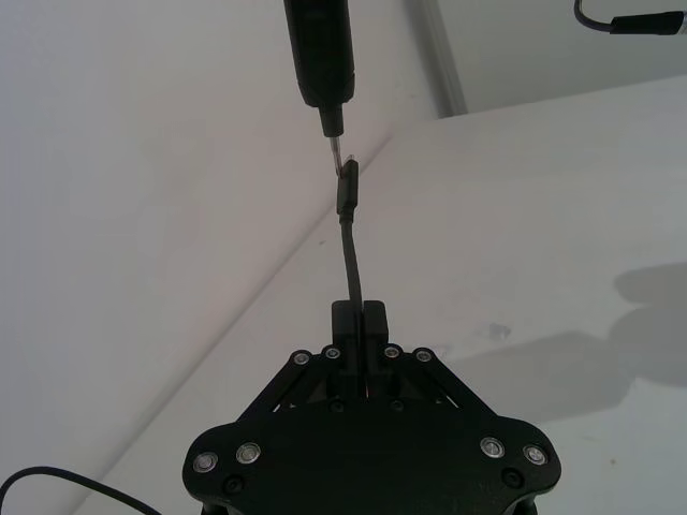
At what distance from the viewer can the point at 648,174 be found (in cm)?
49.0

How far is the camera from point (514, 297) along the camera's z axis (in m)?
0.382

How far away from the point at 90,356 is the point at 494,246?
0.418 m

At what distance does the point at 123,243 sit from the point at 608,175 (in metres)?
0.559

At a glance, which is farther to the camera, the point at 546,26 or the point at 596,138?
the point at 546,26

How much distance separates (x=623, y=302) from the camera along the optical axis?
34.3 cm

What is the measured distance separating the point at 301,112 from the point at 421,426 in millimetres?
582

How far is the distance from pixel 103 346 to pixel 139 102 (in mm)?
248

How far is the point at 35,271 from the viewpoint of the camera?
0.354 metres

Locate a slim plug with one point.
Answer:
[348,193]

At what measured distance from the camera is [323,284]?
511 mm

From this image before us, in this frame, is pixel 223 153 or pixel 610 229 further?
pixel 223 153

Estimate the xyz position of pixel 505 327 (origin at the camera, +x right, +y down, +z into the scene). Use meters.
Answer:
(0.138, 0.058, 0.356)

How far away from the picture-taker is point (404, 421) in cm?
11.4

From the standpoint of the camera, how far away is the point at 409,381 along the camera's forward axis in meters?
0.145

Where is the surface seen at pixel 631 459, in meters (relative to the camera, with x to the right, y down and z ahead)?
(0.169, 0.117, 0.245)

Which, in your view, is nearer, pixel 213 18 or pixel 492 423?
pixel 492 423

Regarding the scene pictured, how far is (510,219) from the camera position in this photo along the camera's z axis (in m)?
0.493
